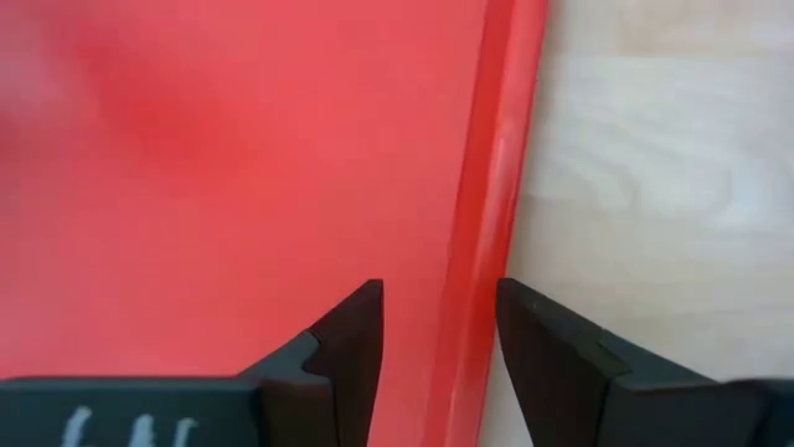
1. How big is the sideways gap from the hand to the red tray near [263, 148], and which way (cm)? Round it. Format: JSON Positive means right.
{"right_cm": -6}
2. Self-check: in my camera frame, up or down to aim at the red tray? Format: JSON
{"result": "up"}
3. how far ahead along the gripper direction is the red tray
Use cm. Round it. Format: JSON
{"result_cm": 6}
